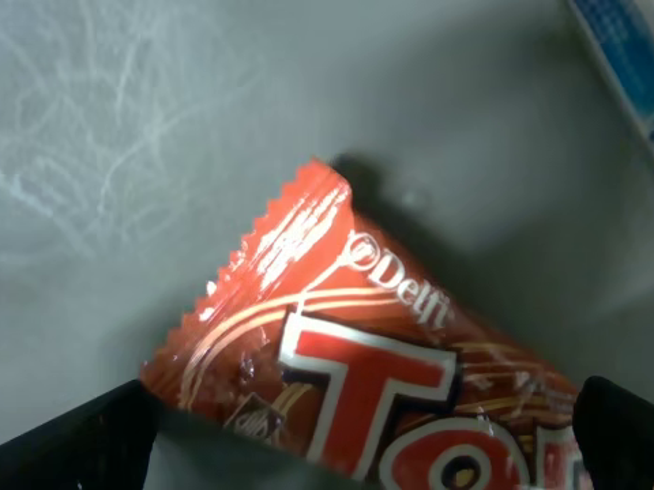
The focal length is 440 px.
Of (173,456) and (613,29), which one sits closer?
(613,29)

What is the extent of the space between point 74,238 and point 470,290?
0.085 m

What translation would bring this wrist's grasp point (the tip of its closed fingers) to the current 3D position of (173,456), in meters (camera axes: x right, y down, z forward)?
(-0.042, 0.015, 0.009)

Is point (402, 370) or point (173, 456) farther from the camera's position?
point (173, 456)

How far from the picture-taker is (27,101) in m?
0.083

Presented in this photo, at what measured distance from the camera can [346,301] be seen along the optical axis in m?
0.079

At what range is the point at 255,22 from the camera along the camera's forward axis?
8.4cm

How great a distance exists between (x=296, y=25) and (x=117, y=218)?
0.168 feet

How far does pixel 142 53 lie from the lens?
0.083 meters

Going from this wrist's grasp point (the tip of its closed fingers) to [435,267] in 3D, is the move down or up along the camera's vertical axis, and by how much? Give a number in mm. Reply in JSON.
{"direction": "up", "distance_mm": 29}

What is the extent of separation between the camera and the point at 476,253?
10.0 centimetres

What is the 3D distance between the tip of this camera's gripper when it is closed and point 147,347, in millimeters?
46

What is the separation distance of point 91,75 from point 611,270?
122mm

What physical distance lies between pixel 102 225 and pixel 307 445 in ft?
0.192

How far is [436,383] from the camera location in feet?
0.268

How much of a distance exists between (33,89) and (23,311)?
43 millimetres

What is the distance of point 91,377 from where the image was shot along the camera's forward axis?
0.098m

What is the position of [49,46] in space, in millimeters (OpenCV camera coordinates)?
(-49, -35, 82)

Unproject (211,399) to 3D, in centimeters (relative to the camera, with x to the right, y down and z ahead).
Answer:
(-2.1, 2.9, 8.3)

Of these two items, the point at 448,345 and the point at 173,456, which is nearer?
the point at 448,345

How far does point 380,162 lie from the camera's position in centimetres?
9.3

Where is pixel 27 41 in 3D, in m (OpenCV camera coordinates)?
(-0.052, -0.036, 0.081)

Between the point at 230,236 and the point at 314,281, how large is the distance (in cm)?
2.4

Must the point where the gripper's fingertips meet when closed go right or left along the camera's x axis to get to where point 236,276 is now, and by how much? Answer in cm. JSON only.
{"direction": "left", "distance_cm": 2.3}

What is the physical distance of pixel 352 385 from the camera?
0.081m
